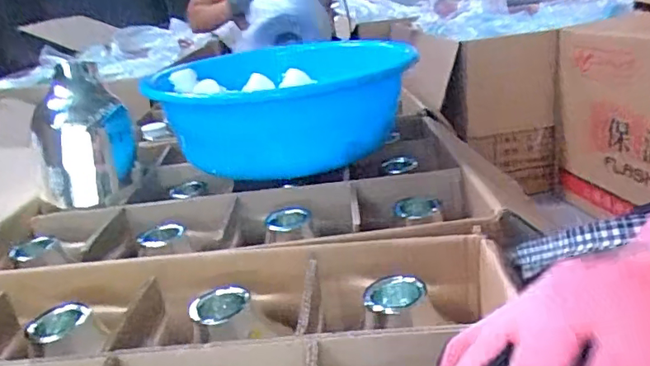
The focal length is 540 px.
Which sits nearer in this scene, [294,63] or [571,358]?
[571,358]

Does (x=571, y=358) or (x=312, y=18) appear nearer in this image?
(x=571, y=358)

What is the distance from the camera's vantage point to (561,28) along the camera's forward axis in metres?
1.297

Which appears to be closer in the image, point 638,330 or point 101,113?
point 638,330

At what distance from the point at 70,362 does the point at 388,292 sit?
0.251 meters

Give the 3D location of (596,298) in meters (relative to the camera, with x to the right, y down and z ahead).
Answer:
(0.069, 0.029, 0.137)

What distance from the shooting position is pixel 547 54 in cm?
130.9

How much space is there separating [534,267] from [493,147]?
993mm

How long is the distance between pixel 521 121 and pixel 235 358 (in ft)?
3.845

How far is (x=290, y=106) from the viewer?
2.002 ft

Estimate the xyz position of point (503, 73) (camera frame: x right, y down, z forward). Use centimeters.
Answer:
(42.7, -26.1, 129.5)

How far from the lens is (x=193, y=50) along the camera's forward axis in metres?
1.742

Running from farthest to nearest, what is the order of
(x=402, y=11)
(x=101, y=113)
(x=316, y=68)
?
(x=402, y=11) → (x=316, y=68) → (x=101, y=113)

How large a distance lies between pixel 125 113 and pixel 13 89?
2.084 feet

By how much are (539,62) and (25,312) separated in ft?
3.940

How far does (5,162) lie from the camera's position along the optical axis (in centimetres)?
82.7

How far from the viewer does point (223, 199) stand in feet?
2.175

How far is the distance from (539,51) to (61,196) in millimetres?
1097

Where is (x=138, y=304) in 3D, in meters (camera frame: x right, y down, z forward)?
(-0.166, 0.108, 0.481)

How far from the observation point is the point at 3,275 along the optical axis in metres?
0.523

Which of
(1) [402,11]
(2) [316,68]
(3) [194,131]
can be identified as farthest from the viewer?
(1) [402,11]

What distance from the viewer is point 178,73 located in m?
0.792

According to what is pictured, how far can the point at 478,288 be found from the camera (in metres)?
0.519
